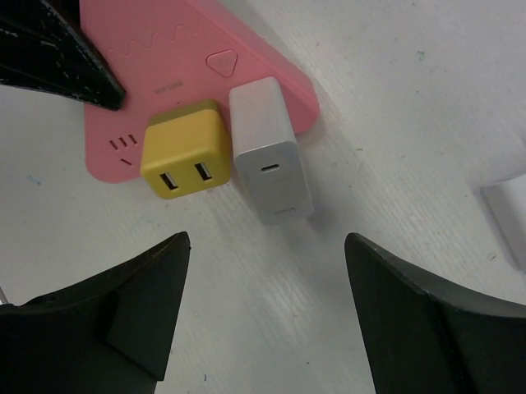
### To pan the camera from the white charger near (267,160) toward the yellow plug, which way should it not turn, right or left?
right

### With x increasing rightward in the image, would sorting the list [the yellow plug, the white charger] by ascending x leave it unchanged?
yes

